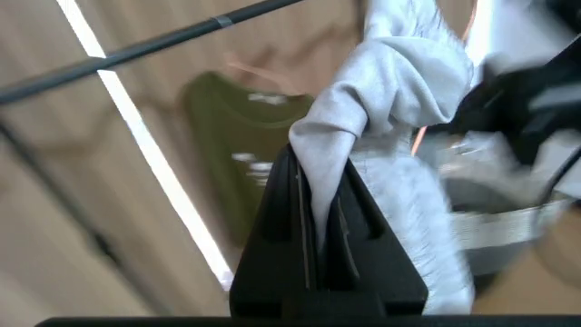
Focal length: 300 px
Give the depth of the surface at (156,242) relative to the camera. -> 893 millimetres.
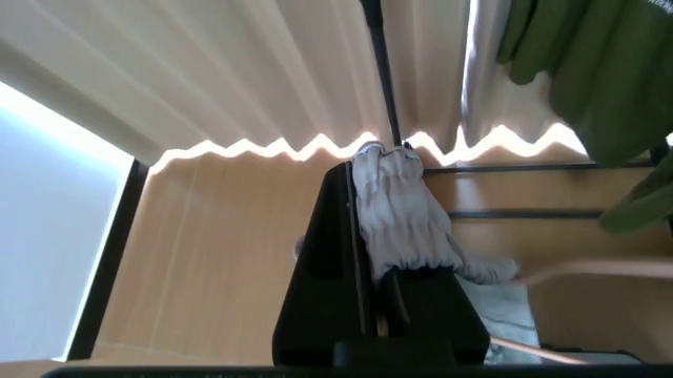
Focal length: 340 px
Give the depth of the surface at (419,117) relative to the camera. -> 1189 millimetres.
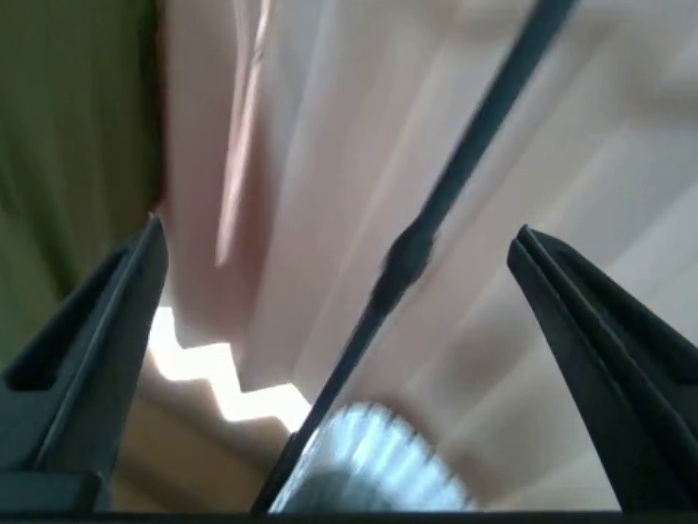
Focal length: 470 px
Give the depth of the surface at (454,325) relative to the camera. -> 789 millimetres.
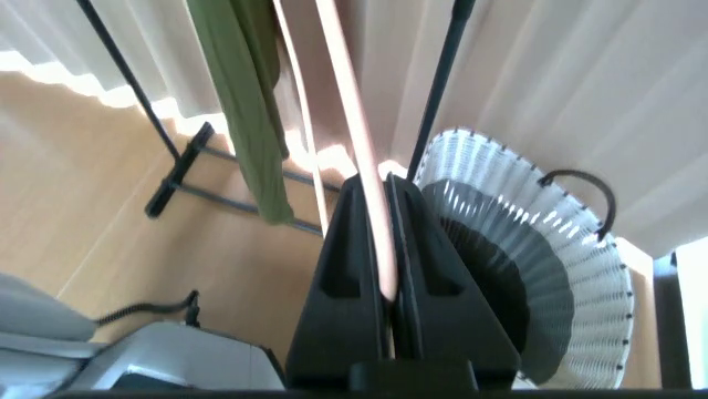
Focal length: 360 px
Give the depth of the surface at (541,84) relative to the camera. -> 847 millimetres.
